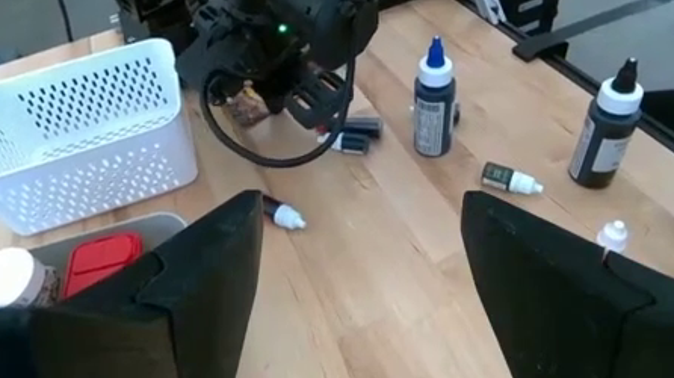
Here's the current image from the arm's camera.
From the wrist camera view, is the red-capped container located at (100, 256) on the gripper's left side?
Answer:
yes
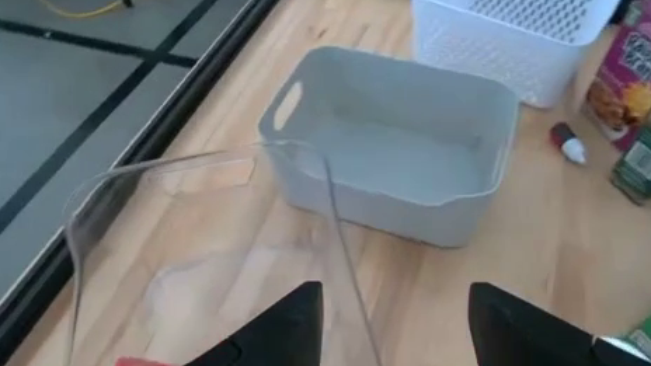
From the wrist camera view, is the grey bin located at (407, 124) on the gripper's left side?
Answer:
no
